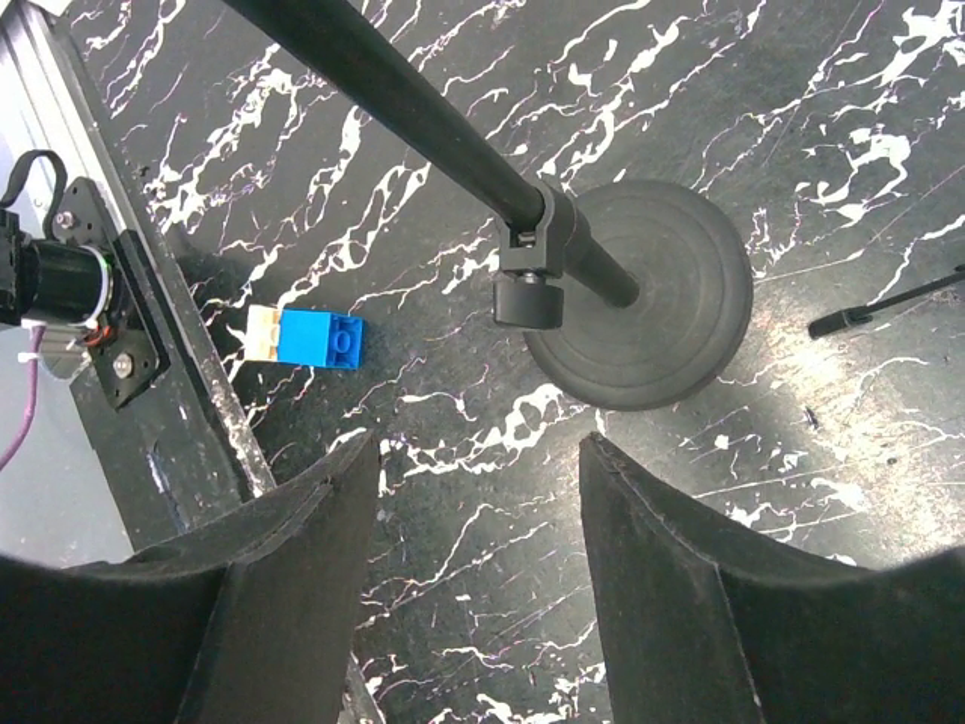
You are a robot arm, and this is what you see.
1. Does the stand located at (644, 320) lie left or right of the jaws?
right
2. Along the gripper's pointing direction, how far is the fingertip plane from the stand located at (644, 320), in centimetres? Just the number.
12.5
